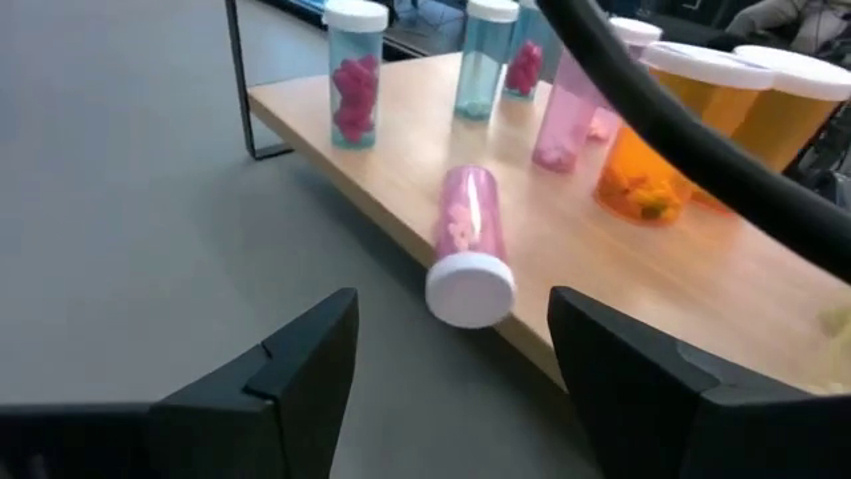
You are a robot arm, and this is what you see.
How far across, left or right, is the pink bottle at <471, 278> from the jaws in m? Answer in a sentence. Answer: The horizontal offset in the image from the tool tip to the pink bottle at <471, 278> is 0.003 meters to the right.
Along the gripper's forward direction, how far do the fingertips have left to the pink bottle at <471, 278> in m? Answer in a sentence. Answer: The approach-axis offset between the TCP and the pink bottle at <471, 278> is 0.017 meters.
